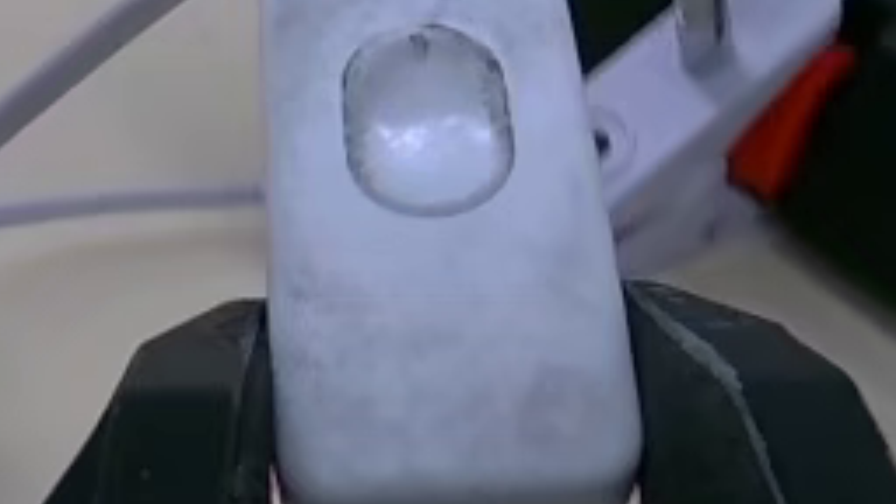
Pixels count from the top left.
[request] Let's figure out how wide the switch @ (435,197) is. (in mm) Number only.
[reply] 12
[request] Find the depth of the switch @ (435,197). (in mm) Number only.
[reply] 98
